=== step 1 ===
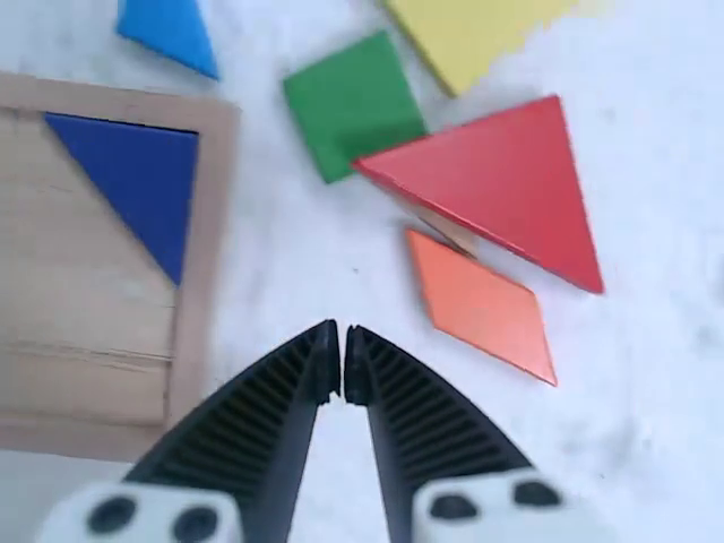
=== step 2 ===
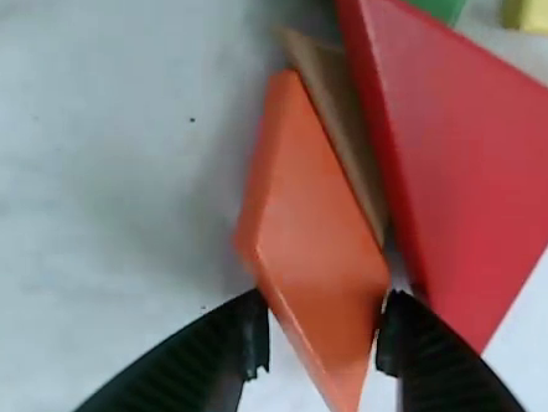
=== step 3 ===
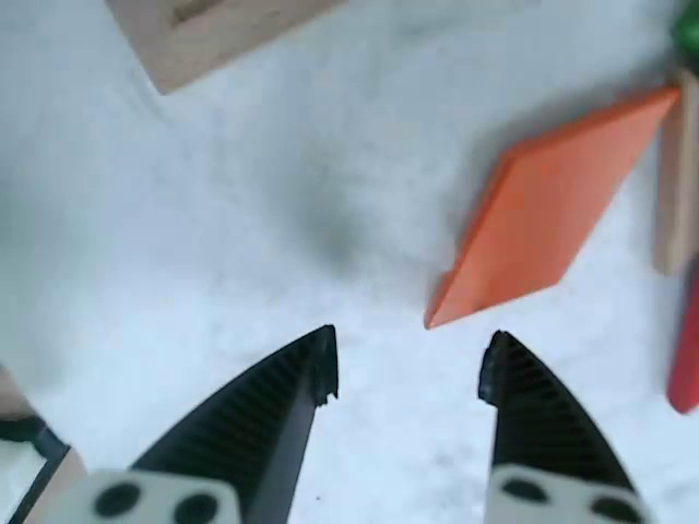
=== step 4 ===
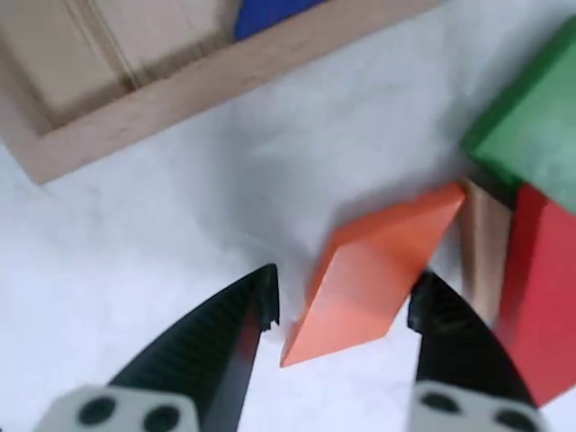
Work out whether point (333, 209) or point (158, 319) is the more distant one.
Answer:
point (158, 319)
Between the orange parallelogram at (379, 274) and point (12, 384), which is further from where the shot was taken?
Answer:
point (12, 384)
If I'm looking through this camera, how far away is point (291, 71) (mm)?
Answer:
96mm
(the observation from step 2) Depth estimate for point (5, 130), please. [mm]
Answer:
107mm
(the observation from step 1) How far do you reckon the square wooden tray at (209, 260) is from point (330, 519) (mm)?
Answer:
102mm
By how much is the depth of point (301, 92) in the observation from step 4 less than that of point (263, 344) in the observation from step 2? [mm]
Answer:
21mm
